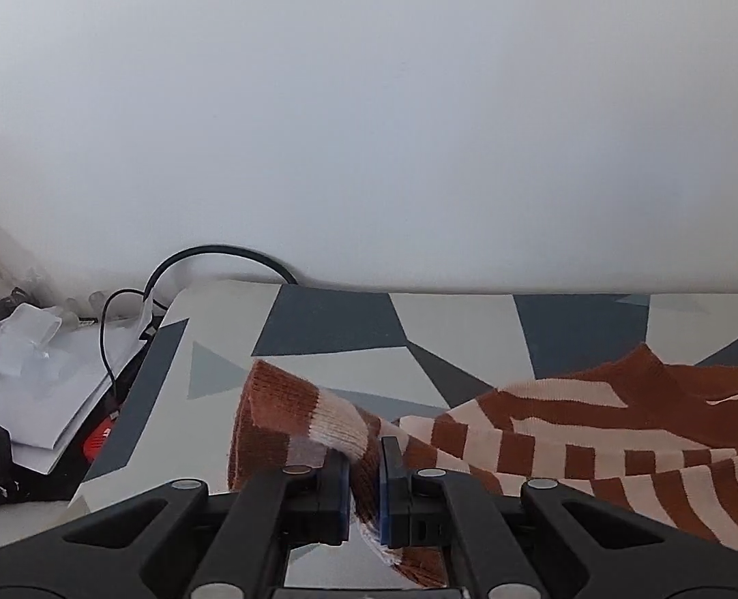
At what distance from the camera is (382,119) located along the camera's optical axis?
1.118 feet

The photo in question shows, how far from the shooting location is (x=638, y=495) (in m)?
0.202

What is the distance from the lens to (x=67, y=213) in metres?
0.410

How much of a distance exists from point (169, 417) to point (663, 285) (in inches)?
15.24

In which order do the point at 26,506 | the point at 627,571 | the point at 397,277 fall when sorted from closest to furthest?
the point at 627,571
the point at 26,506
the point at 397,277

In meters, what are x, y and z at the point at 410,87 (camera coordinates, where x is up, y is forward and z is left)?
(0.145, 0.326, -0.029)

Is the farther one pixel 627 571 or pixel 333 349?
pixel 333 349

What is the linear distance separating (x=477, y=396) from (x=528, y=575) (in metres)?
0.237

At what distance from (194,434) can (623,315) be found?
12.14 inches

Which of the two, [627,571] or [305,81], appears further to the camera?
[305,81]

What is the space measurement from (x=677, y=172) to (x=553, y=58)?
126 millimetres

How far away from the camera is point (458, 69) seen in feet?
1.033

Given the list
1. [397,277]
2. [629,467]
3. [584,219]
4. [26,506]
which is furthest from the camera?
[397,277]

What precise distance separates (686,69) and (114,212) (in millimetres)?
471

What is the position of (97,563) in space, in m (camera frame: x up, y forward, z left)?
(-0.038, 0.059, 0.040)

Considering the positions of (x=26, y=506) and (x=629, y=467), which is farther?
(x=26, y=506)

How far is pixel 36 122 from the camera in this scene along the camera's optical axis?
1.200 ft

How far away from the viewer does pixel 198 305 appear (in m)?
0.393

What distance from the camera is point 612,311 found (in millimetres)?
347

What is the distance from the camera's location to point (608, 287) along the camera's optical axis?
0.376 m

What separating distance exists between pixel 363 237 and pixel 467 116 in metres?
0.121

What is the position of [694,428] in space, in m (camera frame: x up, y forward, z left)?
(-0.069, 0.236, -0.183)

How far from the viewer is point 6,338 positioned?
1.199 feet
